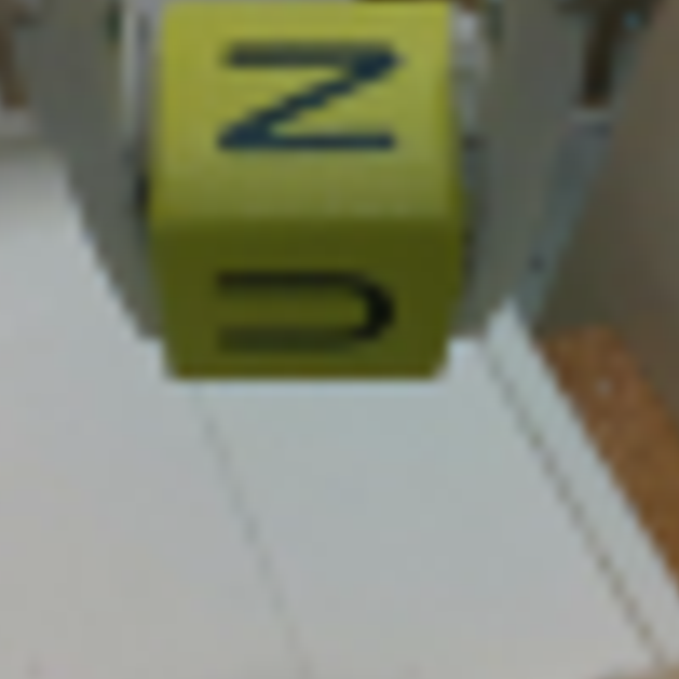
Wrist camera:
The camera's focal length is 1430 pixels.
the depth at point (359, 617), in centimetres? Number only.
33.8
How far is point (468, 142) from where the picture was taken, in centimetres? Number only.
17.4
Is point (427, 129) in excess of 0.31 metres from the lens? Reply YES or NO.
NO
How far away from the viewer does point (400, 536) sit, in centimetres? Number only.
35.5
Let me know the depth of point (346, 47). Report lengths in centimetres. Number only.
17.8
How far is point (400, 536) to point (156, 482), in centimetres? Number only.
6.2
